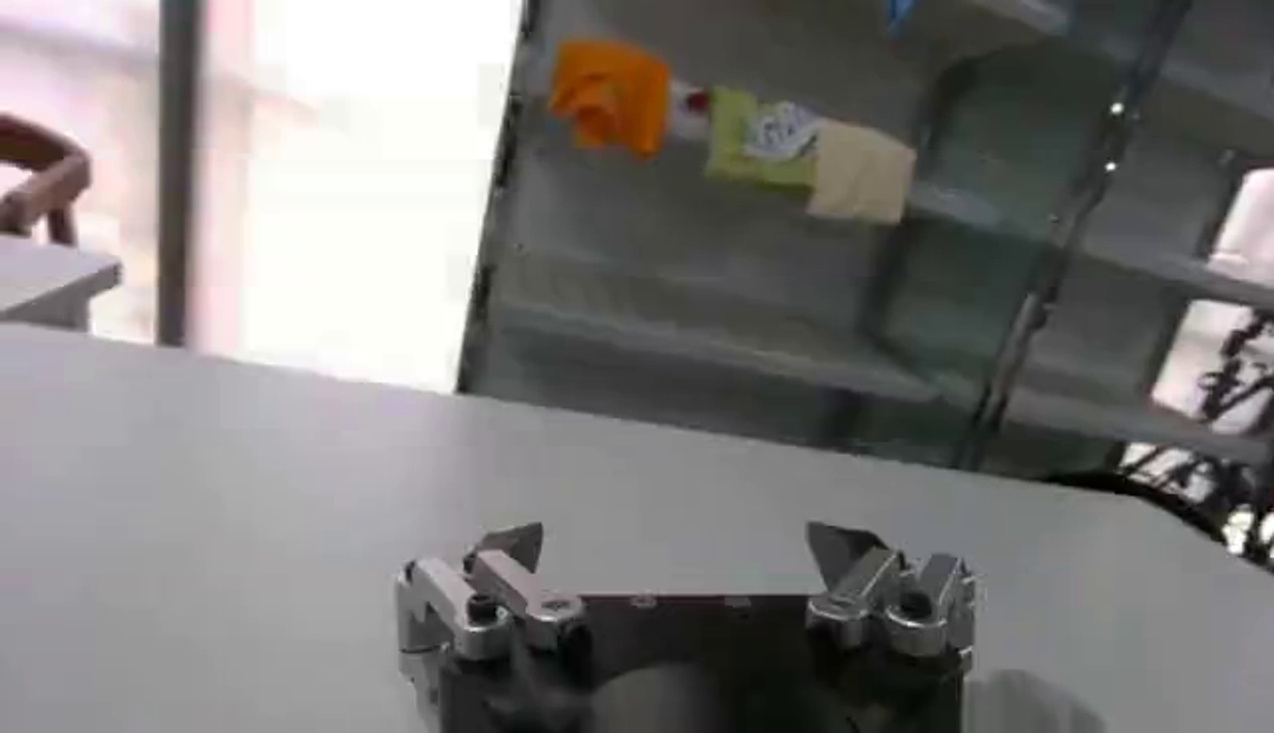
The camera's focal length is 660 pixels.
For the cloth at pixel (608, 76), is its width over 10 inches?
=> no
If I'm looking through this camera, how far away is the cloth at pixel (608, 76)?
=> 991 millimetres
